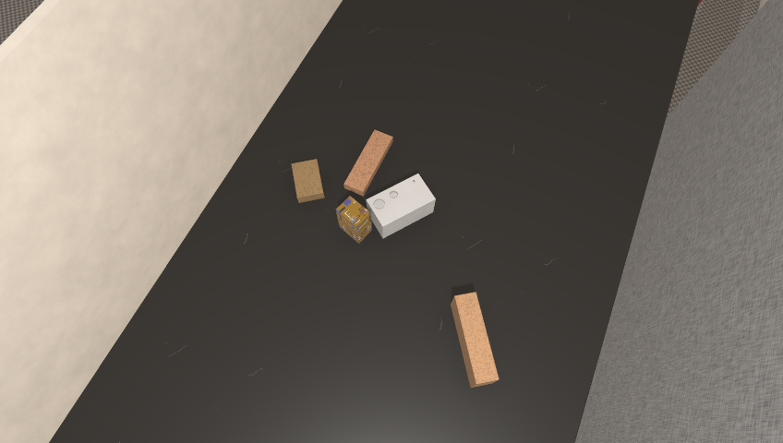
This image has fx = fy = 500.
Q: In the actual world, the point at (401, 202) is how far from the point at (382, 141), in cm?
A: 14.7
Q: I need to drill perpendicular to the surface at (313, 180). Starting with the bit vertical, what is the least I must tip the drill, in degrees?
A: 0
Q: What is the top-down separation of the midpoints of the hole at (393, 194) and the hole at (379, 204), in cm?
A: 2.9
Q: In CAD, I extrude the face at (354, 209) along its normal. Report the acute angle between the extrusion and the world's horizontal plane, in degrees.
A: 90
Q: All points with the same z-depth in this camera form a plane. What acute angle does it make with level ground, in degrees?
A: 23
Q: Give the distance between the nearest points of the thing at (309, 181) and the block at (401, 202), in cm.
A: 8.0
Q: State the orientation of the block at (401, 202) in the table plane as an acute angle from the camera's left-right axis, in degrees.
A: 30
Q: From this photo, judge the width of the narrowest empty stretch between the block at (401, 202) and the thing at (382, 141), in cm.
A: 3.1
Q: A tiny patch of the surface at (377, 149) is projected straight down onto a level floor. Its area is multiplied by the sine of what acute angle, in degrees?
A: 90
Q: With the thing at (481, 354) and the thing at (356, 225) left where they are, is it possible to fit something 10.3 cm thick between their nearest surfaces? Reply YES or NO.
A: YES
